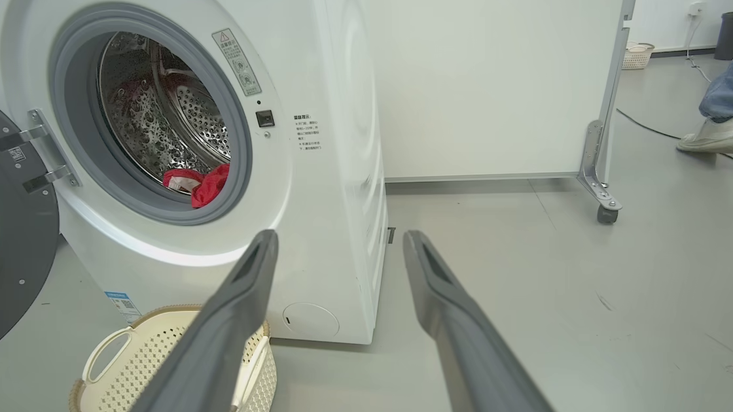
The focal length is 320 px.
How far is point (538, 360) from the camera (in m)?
0.572
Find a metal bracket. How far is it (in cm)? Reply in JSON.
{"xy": [53, 155], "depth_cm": 53.5}
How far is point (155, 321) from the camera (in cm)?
62.1
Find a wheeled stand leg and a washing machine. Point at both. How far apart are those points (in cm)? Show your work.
Wheeled stand leg: pixel (588, 175), depth: about 94.0 cm
Washing machine: pixel (137, 78), depth: about 64.2 cm
Offset in the image plane: about 116.7 cm
Depth offset = 94.0 - 64.2 = 29.8 cm
Distance = sqrt(offset in the image plane^2 + depth offset^2) = sqrt(116.7^2 + 29.8^2) = 120.4 cm
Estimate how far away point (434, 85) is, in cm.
89.5
